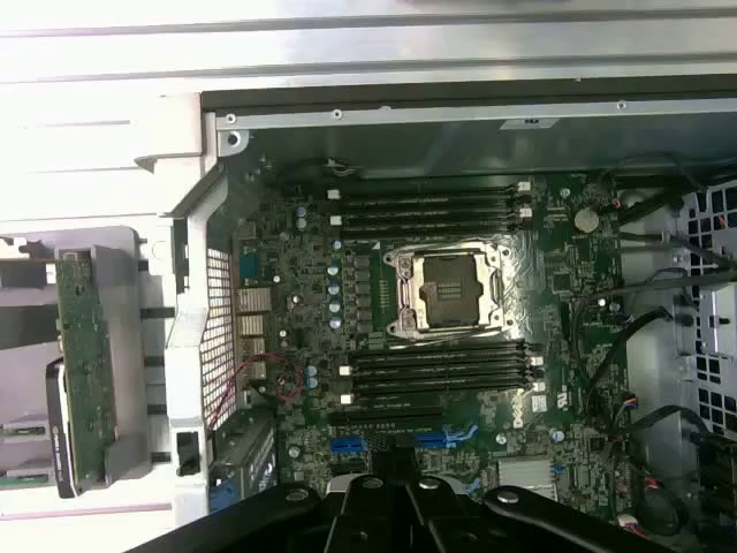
[request] What's the depth of the processor socket in this frame? (in inches)
[reply] The z-distance from the camera to the processor socket is 14.1 inches.
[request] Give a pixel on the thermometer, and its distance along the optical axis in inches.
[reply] I don't see any thermometer in this image.
[request] Guess how far point (450,403) is from the lens. (in inches)
[reply] Along the camera's viewing axis, point (450,403) is 14.2 inches out.
[request] What is the distance between the camera and point (297,176)? (in inches)
[reply] From the viewpoint of this photo, point (297,176) is 13.1 inches away.
